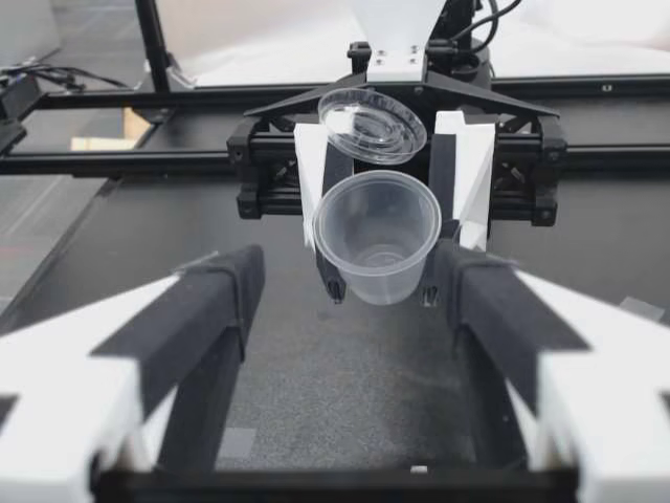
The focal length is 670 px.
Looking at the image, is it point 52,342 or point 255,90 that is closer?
point 52,342

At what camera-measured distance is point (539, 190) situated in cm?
31.2

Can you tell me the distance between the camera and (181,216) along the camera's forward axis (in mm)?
632

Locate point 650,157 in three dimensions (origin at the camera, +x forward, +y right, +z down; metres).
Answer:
(0.632, 0.303, -0.099)

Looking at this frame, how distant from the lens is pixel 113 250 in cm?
58.8

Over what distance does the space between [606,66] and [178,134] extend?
1.779ft

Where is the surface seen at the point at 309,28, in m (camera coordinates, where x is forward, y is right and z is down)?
(0.850, -0.028, -0.297)

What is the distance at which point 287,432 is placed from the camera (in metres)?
0.400

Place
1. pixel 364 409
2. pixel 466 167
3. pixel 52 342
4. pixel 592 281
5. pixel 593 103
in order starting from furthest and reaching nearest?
1. pixel 593 103
2. pixel 592 281
3. pixel 364 409
4. pixel 466 167
5. pixel 52 342

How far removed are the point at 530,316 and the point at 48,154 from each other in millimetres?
714

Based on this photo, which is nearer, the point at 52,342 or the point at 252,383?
the point at 52,342

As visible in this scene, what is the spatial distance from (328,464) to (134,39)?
3.421 metres

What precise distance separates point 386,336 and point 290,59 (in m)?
0.517

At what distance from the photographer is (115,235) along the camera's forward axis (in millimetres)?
611

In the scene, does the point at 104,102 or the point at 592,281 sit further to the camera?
the point at 104,102

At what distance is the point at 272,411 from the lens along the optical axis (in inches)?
16.32

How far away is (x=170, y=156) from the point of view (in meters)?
0.693

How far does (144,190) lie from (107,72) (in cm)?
252.9

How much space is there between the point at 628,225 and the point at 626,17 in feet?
1.386

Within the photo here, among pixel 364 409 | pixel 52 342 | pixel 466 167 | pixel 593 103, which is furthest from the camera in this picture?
pixel 593 103

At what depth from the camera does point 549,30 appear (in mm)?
906

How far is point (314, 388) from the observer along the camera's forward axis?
431 mm

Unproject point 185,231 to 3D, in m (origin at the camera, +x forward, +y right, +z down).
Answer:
(0.609, -0.133, -0.028)
